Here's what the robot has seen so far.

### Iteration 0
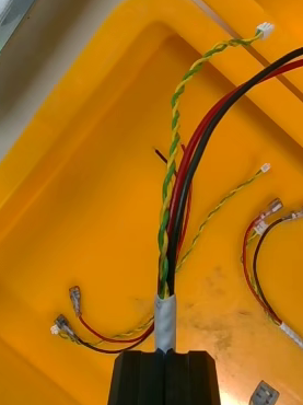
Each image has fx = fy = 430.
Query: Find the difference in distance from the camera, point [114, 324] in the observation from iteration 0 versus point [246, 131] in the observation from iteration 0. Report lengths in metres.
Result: 0.069

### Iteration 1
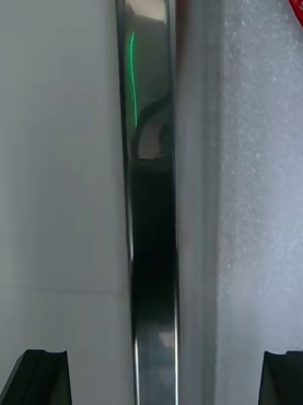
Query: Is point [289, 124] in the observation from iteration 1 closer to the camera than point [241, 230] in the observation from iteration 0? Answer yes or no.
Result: yes
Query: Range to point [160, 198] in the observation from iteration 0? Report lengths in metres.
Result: 0.288
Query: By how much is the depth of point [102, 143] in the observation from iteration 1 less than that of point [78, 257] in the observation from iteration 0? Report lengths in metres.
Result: 0.191
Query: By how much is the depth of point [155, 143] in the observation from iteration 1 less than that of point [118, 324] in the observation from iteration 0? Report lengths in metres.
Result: 0.240
